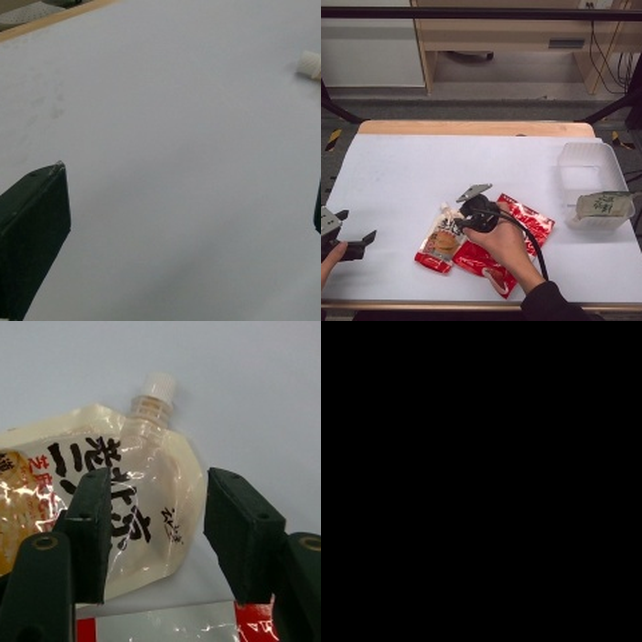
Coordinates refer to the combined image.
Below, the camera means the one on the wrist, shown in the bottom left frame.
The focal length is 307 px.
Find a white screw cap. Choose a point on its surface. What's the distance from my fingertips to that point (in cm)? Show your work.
Where the fingertips would meet: pixel (157, 490), depth ≈ 11.2 cm
White screw cap: pixel (159, 387), depth ≈ 15.3 cm
Ahead = object depth - fingertip depth = 15.3 - 11.2 = 4.1 cm
Right of the fingertips ≈ 0.5 cm
Down from the fingertips ≈ -4.9 cm
Total distance = √(ahead² + right² + down²) = √(4.1² + 0.5² + (-4.9)²) = 6.4 cm
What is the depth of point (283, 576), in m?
0.068
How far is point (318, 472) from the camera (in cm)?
15.4
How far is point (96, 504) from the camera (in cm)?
7.8
